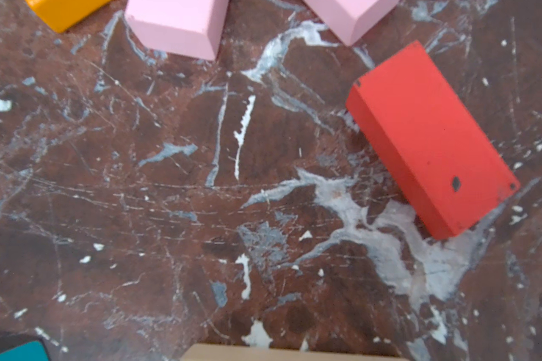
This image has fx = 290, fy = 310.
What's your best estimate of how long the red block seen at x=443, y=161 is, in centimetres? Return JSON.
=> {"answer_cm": 6}
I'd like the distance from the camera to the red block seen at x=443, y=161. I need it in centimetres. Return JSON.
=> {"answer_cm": 10}
